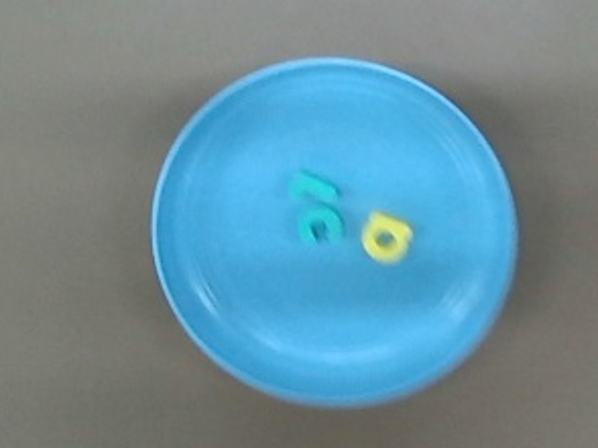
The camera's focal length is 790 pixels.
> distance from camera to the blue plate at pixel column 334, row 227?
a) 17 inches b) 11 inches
a
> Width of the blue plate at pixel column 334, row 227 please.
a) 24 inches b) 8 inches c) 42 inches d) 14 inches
b
